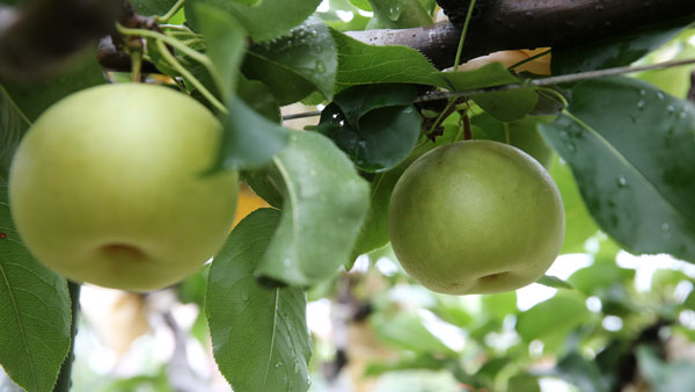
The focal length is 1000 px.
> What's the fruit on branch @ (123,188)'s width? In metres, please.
0.086 metres.
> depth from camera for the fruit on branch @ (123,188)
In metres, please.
0.368 metres.
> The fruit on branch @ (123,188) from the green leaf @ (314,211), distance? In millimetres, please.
76 millimetres.
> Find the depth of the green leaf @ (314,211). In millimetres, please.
397 millimetres.
